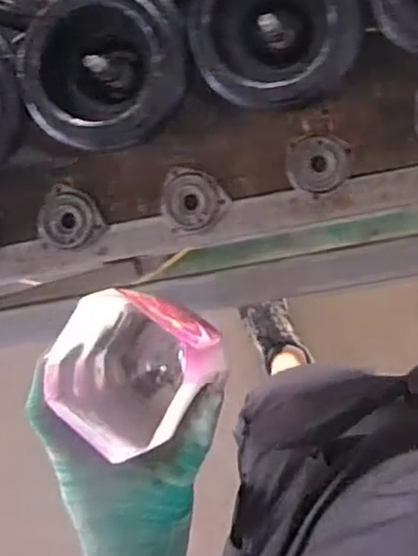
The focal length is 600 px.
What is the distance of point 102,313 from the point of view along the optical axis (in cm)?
43.5

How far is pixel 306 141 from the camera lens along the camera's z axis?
1.860ft

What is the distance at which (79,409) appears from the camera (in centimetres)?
41.7

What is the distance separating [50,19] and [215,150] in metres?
0.21

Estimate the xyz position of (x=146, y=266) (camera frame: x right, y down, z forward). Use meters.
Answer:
(-0.125, -0.037, 1.339)

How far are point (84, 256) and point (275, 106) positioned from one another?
1.105ft

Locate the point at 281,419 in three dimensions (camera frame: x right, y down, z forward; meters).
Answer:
(0.090, 0.158, 0.754)

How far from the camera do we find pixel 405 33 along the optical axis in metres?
0.35

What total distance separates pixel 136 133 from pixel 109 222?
221mm

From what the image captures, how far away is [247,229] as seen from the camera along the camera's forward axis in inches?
23.64

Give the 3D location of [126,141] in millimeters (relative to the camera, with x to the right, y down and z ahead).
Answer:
(-57, -98, 428)

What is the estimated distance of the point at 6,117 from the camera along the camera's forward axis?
457mm

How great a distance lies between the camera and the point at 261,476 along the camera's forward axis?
65.5cm

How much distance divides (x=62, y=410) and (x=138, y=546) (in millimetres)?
91

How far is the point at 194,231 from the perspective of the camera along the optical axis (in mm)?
600

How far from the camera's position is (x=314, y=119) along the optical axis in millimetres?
565
